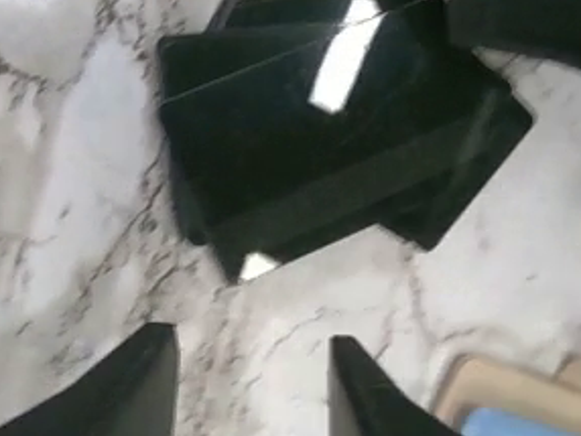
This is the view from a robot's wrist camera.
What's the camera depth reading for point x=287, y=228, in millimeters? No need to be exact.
Approximately 220 mm.

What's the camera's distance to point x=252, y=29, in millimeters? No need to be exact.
Approximately 208 mm.

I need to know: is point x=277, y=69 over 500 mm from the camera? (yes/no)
No.

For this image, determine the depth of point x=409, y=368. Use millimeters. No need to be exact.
Approximately 249 mm.

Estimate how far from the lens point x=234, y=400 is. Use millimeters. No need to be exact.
Approximately 234 mm.

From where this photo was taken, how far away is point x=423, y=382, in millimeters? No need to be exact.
Approximately 252 mm.

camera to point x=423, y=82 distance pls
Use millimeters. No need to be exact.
Approximately 224 mm.

